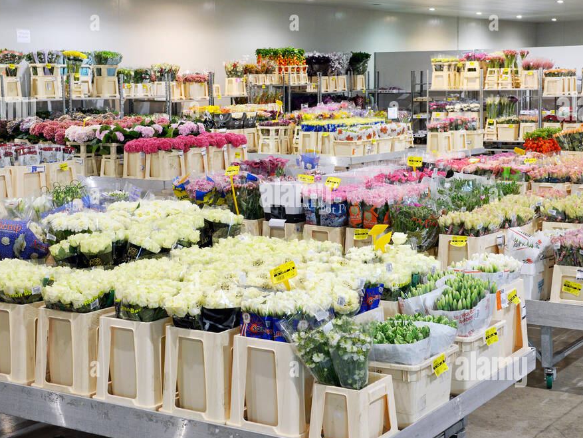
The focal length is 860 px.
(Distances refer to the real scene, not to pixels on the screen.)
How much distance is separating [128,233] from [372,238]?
1.54 m

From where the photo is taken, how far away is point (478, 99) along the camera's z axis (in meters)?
13.2

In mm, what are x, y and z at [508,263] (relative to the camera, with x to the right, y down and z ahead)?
(1030, 210, 4068)

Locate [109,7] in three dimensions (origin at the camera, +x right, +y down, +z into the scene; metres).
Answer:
(-2.90, -3.36, 13.71)

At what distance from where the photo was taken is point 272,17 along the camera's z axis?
664 inches

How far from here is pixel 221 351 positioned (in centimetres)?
300

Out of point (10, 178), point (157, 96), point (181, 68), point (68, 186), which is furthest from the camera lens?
point (181, 68)

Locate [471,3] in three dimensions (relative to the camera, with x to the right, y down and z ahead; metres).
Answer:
(3.61, -4.31, 17.23)

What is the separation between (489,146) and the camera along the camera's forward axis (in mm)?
12593

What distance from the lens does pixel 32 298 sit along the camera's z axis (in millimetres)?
3494

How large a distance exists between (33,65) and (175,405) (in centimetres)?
890

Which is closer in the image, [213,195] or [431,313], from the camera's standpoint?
[431,313]

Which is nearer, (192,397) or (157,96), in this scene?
(192,397)

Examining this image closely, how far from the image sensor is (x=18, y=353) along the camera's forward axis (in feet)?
11.3

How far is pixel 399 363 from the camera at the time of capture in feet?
9.64

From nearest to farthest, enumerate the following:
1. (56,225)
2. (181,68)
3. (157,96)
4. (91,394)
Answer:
(91,394)
(56,225)
(157,96)
(181,68)

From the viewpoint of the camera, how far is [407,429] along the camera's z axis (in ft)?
9.49

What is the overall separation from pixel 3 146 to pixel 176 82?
485 cm

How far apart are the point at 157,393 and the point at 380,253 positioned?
1.23m

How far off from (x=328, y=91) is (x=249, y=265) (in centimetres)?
1121

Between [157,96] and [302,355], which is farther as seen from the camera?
[157,96]

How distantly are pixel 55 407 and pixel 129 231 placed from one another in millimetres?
1146

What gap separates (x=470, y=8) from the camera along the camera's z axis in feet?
61.2
